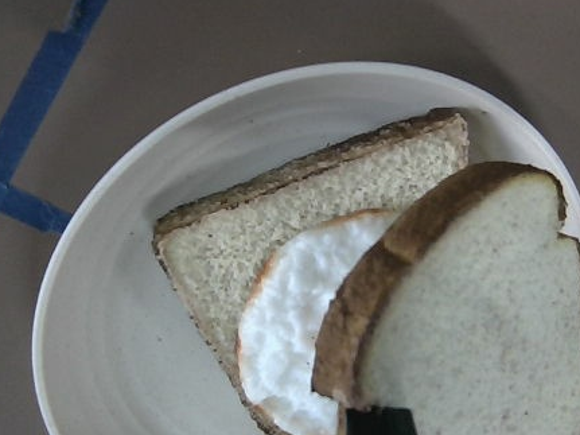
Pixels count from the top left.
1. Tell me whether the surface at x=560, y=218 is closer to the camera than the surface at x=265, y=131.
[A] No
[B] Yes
B
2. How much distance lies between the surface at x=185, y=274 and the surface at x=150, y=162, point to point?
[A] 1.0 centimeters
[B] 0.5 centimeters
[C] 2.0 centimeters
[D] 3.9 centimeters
D
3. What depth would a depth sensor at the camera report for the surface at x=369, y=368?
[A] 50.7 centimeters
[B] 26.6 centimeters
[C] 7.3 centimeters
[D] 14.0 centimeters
D
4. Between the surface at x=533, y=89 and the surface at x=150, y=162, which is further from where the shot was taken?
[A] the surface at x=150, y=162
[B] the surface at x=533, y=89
B
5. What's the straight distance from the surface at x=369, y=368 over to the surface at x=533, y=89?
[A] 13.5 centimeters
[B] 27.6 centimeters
A
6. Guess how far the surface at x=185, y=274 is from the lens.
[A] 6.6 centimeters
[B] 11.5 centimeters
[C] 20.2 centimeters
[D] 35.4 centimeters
C
